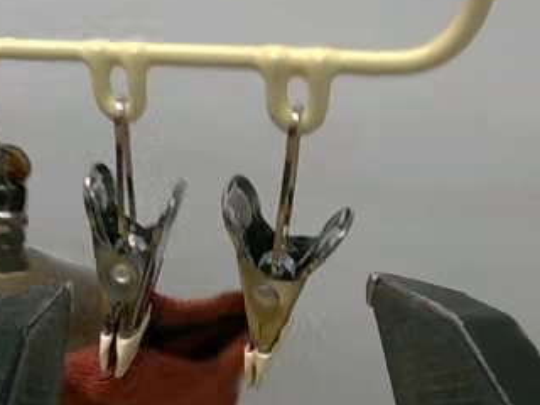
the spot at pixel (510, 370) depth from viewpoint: 7.7 centimetres.
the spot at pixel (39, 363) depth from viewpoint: 7.9 centimetres.
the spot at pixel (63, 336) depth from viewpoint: 9.3 centimetres.
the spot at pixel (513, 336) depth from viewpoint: 8.2 centimetres.
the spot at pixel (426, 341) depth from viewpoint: 9.1 centimetres.
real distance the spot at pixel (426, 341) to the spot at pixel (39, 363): 5.1 centimetres.
